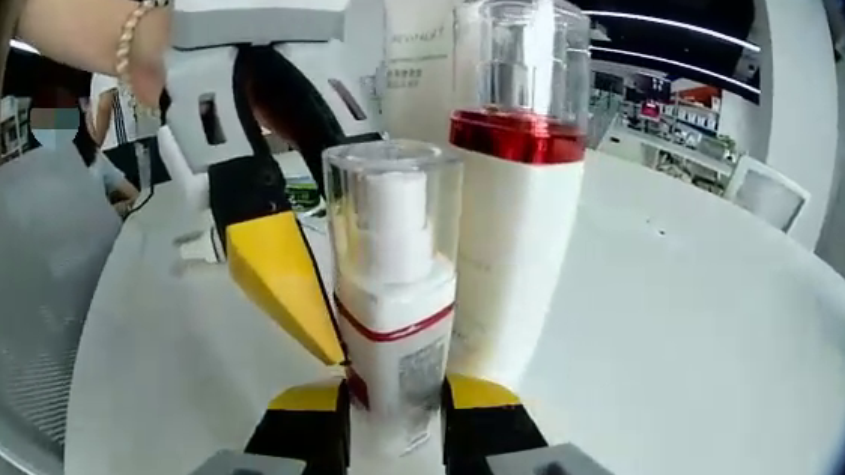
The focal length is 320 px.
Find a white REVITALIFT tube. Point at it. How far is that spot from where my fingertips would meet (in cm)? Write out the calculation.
Where the fingertips would meet: pixel (422, 369), depth ~ 12.8 cm
White REVITALIFT tube: pixel (391, 188), depth ~ 6.3 cm
Ahead = object depth - fingertip depth = 6.3 - 12.8 = -6.5 cm
Right of the fingertips ~ -1.2 cm
Down from the fingertips ~ -6.6 cm
Distance = sqrt(ahead**2 + right**2 + down**2) = sqrt((-6.5)**2 + (-1.2)**2 + (-6.6)**2) = 9.3 cm
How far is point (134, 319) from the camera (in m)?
0.18
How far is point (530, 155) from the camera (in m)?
0.07
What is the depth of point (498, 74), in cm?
8.0
